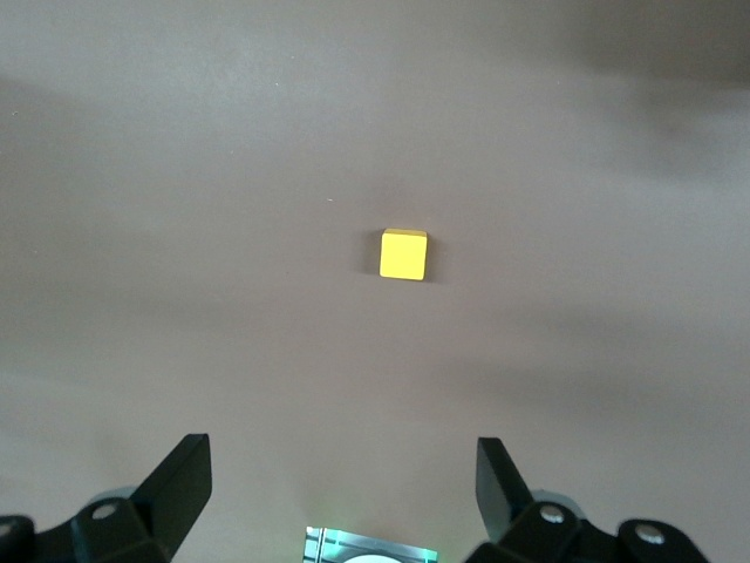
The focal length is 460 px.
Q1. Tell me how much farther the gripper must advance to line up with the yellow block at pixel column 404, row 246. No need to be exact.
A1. 0.35 metres

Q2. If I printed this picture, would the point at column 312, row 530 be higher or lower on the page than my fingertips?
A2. Lower

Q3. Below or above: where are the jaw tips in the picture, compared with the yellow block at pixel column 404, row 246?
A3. Below

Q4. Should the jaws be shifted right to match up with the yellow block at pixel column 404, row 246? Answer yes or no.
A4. Yes

